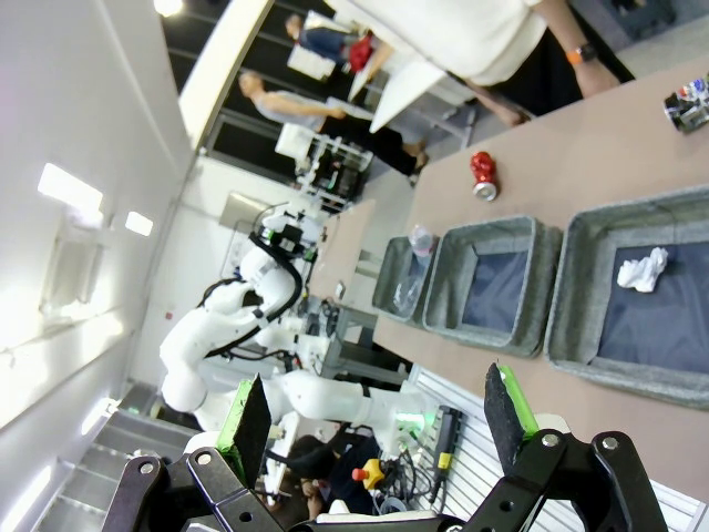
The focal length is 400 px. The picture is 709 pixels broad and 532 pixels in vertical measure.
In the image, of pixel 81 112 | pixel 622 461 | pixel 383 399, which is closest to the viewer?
pixel 622 461

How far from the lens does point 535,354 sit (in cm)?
61.7

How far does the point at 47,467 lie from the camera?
244.9 cm

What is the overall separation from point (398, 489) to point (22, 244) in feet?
7.45

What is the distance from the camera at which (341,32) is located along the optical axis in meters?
3.05

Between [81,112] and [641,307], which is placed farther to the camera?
[81,112]

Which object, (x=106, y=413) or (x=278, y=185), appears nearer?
(x=106, y=413)

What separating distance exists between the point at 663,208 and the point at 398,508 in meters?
0.97

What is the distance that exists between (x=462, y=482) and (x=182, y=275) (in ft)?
17.93

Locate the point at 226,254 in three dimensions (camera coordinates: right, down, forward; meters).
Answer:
(-1.822, -0.288, 5.753)

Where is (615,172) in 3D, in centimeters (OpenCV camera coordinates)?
(42.4, -16.4, 54.7)

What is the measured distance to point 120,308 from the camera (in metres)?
4.05

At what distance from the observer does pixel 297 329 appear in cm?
239.4

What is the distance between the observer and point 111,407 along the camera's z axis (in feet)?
13.82

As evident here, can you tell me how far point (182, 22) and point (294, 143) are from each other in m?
2.27

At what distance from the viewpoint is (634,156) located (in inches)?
20.20

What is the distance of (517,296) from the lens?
70.1cm

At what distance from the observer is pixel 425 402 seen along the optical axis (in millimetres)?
1117

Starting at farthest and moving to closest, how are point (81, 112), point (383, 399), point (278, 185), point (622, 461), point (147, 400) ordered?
point (278, 185)
point (147, 400)
point (81, 112)
point (383, 399)
point (622, 461)

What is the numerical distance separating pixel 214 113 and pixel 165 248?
210.3 cm

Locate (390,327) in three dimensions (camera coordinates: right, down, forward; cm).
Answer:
(11.4, 15.7, 119.3)

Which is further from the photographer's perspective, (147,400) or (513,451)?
(147,400)

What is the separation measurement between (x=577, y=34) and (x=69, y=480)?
4010 millimetres
